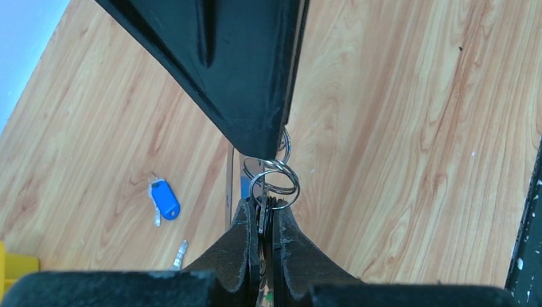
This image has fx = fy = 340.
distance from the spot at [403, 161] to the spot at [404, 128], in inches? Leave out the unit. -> 1.2
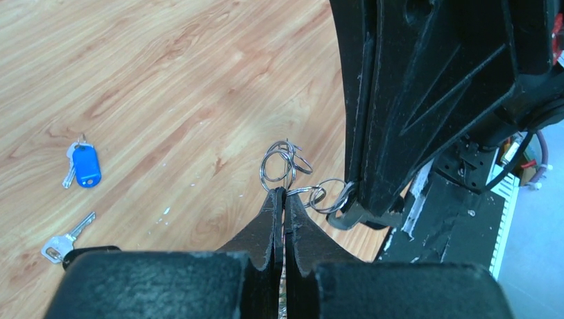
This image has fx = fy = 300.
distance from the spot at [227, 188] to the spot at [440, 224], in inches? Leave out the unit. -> 10.1
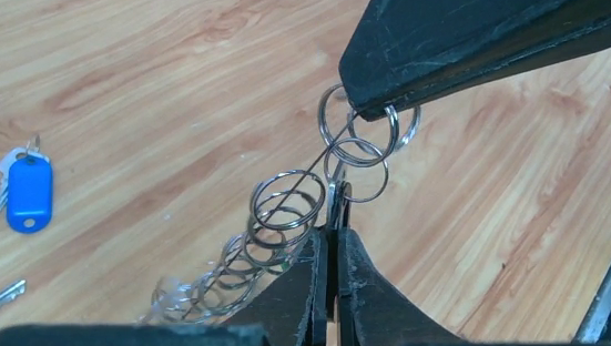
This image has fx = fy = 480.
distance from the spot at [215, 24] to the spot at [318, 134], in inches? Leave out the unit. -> 5.1
